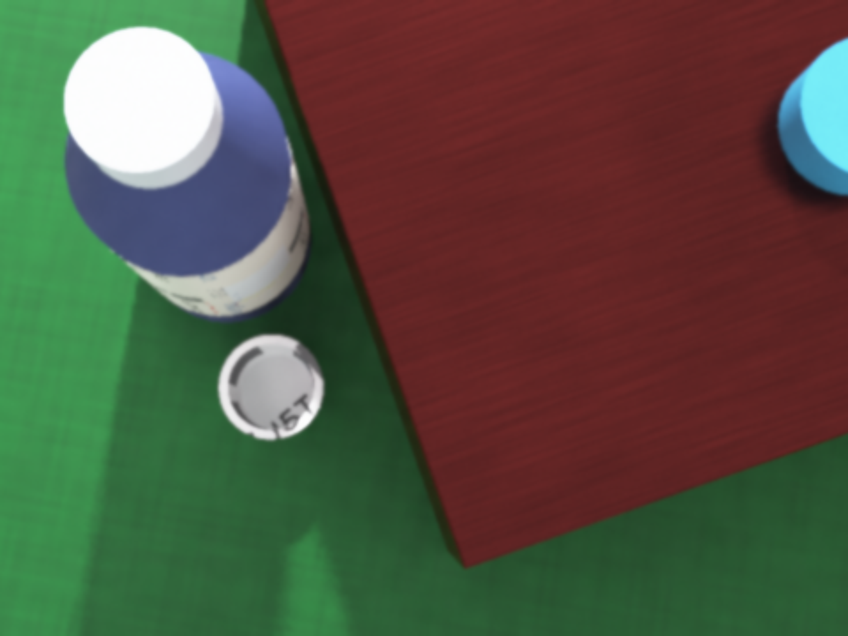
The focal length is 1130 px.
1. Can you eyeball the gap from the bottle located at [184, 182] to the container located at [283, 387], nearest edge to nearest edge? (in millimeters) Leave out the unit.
10
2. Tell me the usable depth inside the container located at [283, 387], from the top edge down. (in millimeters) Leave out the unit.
19
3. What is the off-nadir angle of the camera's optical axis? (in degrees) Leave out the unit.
9
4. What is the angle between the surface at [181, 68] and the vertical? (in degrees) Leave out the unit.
90
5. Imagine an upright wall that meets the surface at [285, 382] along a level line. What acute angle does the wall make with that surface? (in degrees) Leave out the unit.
90
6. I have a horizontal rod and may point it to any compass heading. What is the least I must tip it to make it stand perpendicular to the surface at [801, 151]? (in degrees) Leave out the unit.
0
